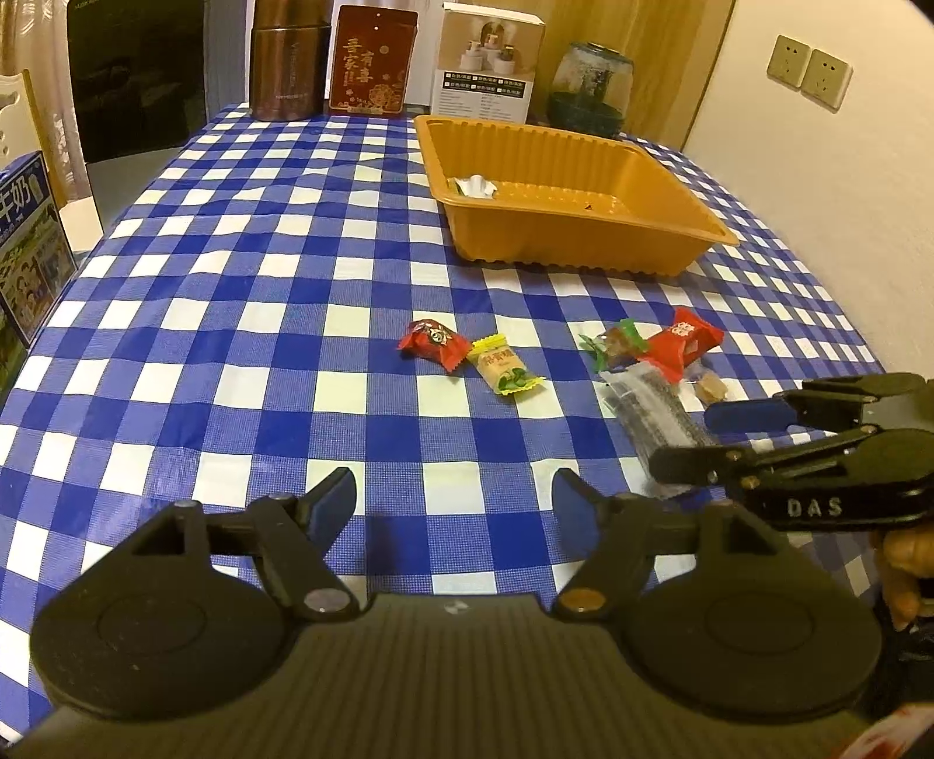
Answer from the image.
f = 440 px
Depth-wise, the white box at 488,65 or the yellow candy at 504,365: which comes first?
The yellow candy.
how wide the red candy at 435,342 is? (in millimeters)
22 mm.
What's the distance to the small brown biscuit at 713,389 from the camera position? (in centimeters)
27 cm.
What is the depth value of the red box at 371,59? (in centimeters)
48 cm.
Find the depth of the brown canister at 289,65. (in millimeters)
449 mm.
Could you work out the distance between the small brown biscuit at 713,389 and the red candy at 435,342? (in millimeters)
194 mm.
